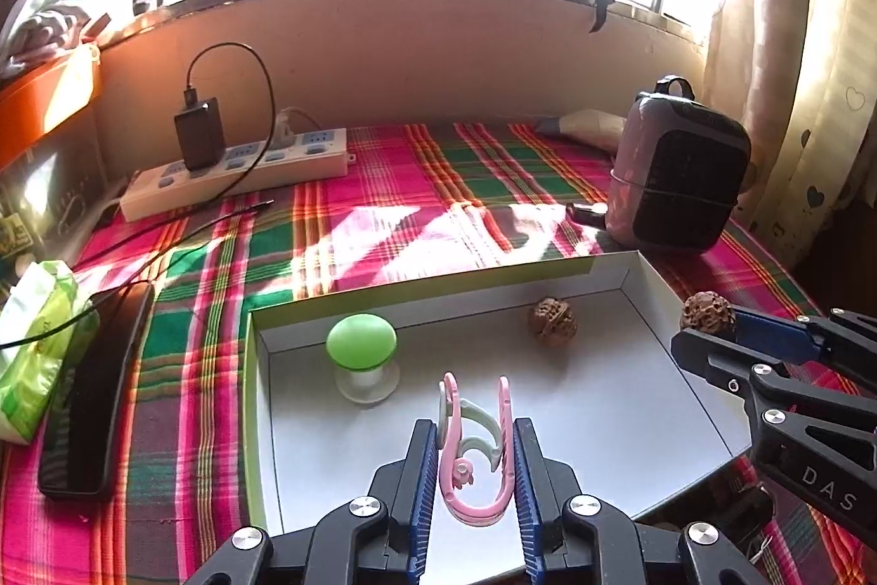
If I tell a helper to swap the green mushroom-shaped suction knob with the walnut, in which direction would they carry the walnut across the image, left or right?
(A) left
(B) right
Answer:
(A) left
In 'the charger is ___ the camera than the pink clip', which phrase, closer to or farther from, would make the sentence wrong?
(A) closer to
(B) farther from
Answer:
(A) closer to
To bring the grey-and-black heater horizontally closer to the green mushroom-shaped suction knob, is moving it leftward in the image the wrong way?
(A) no
(B) yes
Answer:
(A) no
Suppose someone mistakenly exchanged the positions of the grey-and-black heater and the pink clip. Would the grey-and-black heater end up on the right or left of the pink clip from this camera's view?
(A) right
(B) left
Answer:
(B) left
With x counting up from the image's left edge, would assigning the charger's x to the pink clip by mistake give an x that is too large or too small?
(A) too large
(B) too small
Answer:
(B) too small
If the walnut were packed so it is in the same image column as the charger, would that mean pushing it right?
(A) yes
(B) no
Answer:
(B) no
